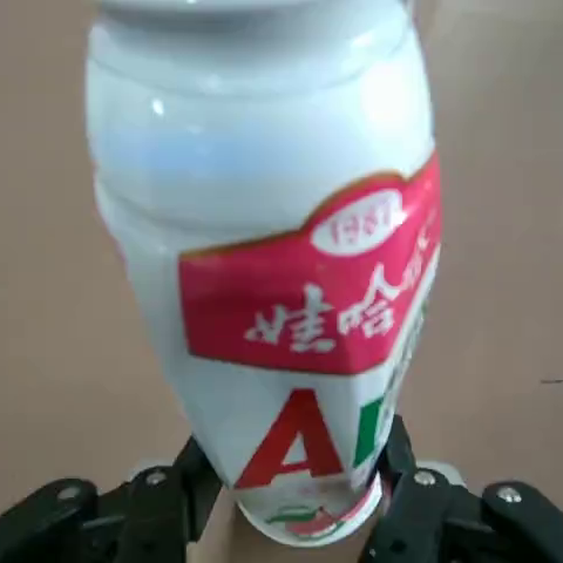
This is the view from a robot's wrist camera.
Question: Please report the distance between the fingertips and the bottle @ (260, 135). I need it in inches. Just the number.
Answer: 4.9

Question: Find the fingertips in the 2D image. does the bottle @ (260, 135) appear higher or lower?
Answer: higher

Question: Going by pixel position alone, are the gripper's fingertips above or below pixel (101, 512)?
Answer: above

